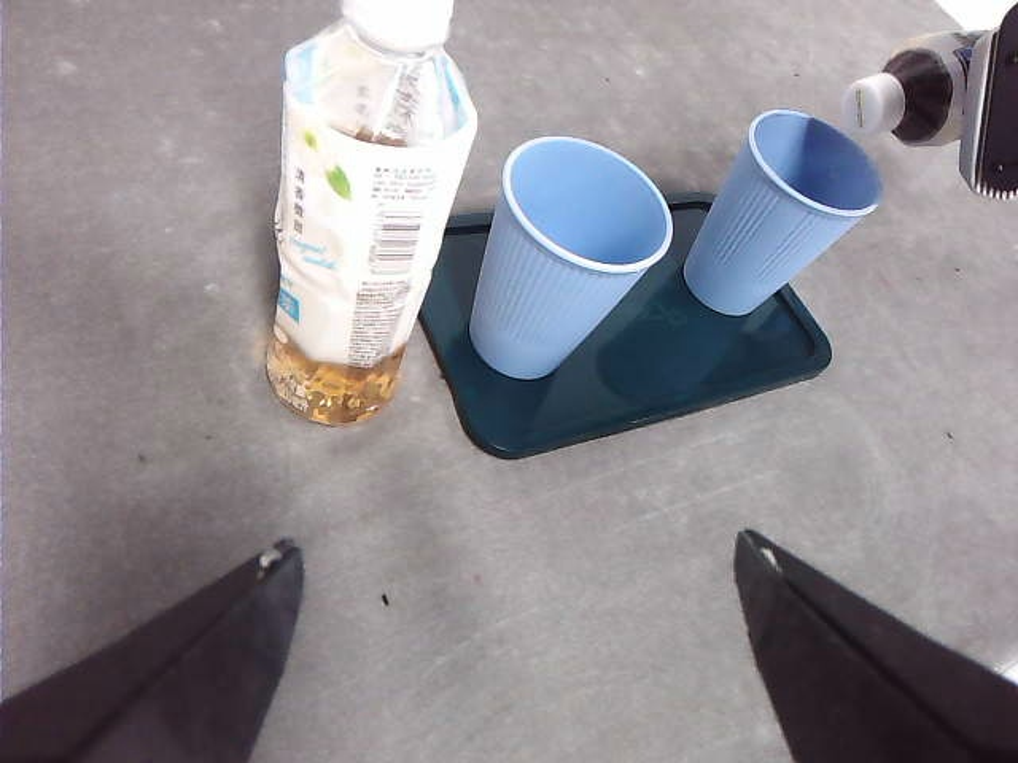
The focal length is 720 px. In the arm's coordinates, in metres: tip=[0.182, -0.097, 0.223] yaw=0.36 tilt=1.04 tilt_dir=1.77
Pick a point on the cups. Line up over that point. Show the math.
Cups: pixel (563, 253)
Going straight down, the gripper lands: below the image
Gap right in the image ≈ 0.040 m
Gap up in the image ≈ 0.176 m
Image right, in the arm's axes = (cos(yaw), sin(yaw)) = (cos(0.36), sin(0.36)) = (0.936, 0.352)
Image up, in the arm's axes = (-sin(yaw), cos(yaw)) = (-0.352, 0.936)
Move = gap right × image right + gap up × image up = 0.040 × (0.936, 0.352) + 0.176 × (-0.352, 0.936) = (-0.025, 0.179) m
Goal = tip + move = (0.182, -0.097) + (-0.025, 0.179) = (0.157, 0.082) m
Distance to move = √((-0.025)² + 0.179²) = 0.181 m
Already lined up (within 0.02 m)? 0.181 ≥ 0.02, so no
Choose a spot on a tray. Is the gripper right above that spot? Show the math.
Tray: pixel (702, 374)
Going straight down, the gripper lands: below the image
Gap right in the image ≈ 0.164 m
Gap up in the image ≈ 0.221 m
Image right, in the arm's axes = (cos(yaw), sin(yaw)) = (cos(0.36), sin(0.36)) = (0.936, 0.352)
Image up, in the arm's axes = (-sin(yaw), cos(yaw)) = (-0.352, 0.936)
Move = gap right × image right + gap up × image up = 0.164 × (0.936, 0.352) + 0.221 × (-0.352, 0.936) = (0.076, 0.265) m
Goal = tip + move = (0.182, -0.097) + (0.076, 0.265) = (0.258, 0.168) m
Distance to move = √(0.076² + 0.265²) = 0.276 m
Lined up (within 0.02 m)? 0.276 ≥ 0.02, so no
